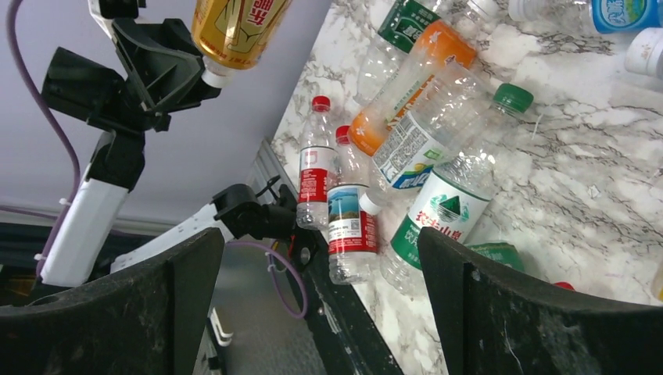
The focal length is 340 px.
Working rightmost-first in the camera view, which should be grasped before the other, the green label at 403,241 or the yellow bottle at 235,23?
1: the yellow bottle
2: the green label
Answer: 2
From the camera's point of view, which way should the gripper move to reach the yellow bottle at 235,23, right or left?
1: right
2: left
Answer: 2
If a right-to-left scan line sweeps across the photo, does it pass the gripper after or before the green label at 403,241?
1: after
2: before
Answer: 1
